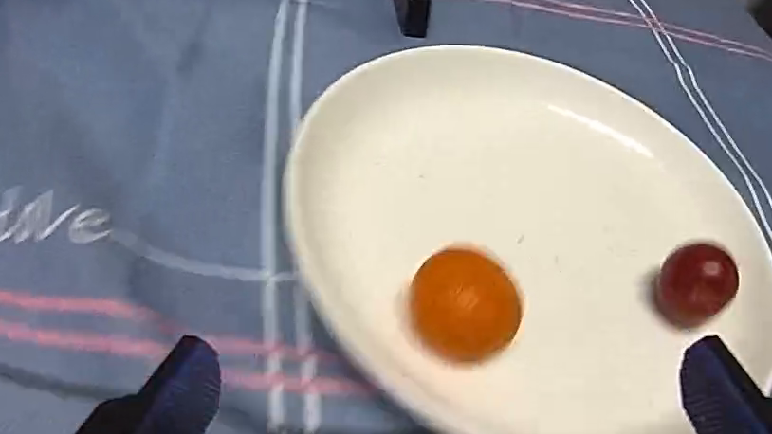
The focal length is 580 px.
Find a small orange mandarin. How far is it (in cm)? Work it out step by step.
Location: (466, 302)
Edge pixels: (422, 264), (505, 347)
Apparent size = sqrt((505 - 422)**2 + (347 - 264)**2) = 117 px
Real size ~ 4.5 cm
Depth = focal length * real size / apparent size = 580 * 4.5 / 117 = 22.3 cm
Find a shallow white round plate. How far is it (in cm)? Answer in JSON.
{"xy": [513, 157], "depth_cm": 32.5}
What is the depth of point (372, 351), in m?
0.195
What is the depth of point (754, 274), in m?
0.285
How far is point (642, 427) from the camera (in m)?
0.219
